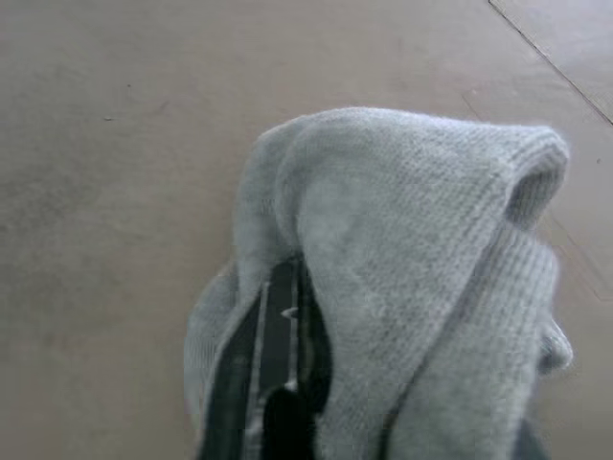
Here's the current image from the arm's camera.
Query: distance camera point column 276, row 175
Give it in inches. Answer in JSON.
Result: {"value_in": 4.3}
Query: Locate the knit with one point. Answer in JSON.
Result: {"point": [411, 250]}
